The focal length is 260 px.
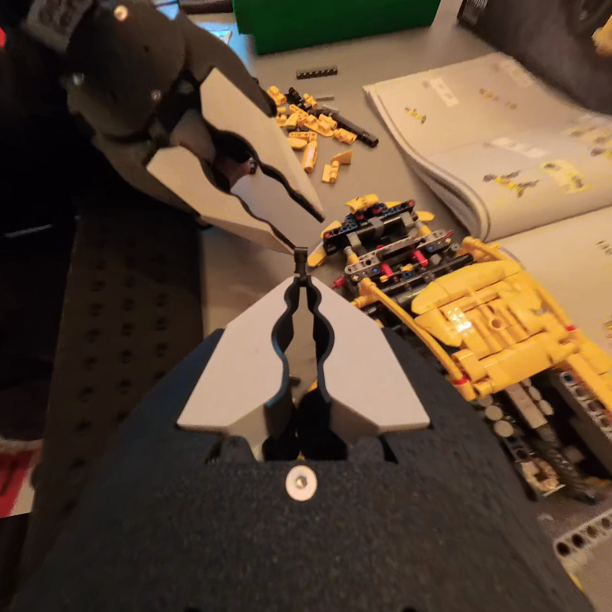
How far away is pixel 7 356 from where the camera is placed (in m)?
0.213

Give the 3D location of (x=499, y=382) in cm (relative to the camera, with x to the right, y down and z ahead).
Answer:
(9.1, 3.6, 12.1)

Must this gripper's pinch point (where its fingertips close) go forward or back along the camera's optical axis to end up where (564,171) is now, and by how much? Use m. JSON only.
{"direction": "forward", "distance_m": 0.060}

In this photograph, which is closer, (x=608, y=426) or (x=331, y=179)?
(x=608, y=426)

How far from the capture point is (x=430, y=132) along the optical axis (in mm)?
285

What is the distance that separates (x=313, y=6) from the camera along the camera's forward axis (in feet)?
1.102

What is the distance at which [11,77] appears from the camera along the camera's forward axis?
195 millimetres

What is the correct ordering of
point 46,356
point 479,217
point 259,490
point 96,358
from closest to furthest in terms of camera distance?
point 259,490 < point 96,358 < point 479,217 < point 46,356

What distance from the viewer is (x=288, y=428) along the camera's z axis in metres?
0.177

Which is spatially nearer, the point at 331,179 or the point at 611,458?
the point at 611,458

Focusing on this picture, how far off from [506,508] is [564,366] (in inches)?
5.70

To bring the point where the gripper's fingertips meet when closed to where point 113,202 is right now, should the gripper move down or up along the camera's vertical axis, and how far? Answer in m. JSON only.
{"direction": "up", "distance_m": 0.086}

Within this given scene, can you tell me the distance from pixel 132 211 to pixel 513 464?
34.9 cm

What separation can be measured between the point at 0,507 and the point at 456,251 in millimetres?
407

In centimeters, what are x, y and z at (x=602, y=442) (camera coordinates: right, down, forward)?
(15.4, 7.1, 13.3)

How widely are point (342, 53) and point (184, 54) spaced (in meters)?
0.338

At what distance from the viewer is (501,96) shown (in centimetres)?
30.1

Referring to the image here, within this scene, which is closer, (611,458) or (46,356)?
(611,458)

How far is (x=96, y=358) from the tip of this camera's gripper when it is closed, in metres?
0.161

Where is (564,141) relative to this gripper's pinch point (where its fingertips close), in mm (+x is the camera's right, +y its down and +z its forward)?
(239, -137, 85)

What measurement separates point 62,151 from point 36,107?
3.7 cm

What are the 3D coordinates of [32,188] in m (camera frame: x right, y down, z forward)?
(-0.288, -0.124, 0.270)

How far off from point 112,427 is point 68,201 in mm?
284

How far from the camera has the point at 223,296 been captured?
22.6 centimetres

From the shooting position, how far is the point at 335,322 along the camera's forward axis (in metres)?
0.099

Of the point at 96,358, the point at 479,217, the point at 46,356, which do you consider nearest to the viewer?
the point at 96,358

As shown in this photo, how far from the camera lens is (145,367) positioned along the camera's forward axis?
18.2 centimetres
